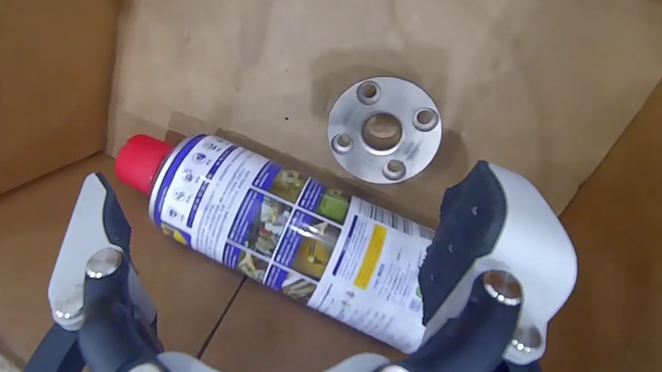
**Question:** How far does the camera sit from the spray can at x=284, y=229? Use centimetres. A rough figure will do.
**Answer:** Roughly 16 centimetres.

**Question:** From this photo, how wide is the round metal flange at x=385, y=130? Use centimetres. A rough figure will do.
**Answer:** Best guess: 6 centimetres.

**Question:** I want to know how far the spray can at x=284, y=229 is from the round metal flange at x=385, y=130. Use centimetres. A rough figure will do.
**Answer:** My estimate is 7 centimetres.

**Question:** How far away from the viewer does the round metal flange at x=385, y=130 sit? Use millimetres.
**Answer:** Somewhere near 171 millimetres.

